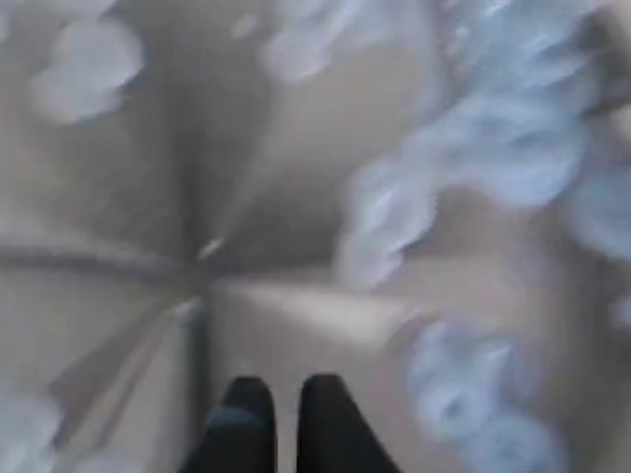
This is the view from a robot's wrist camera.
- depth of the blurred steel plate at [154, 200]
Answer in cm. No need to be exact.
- 17 cm
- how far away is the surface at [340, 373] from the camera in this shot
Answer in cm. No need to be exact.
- 18 cm
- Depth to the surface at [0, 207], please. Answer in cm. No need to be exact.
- 16 cm
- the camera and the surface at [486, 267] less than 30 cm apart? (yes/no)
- Yes
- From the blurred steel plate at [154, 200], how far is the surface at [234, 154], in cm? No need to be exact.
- 2 cm
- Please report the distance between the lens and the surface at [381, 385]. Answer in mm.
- 178 mm
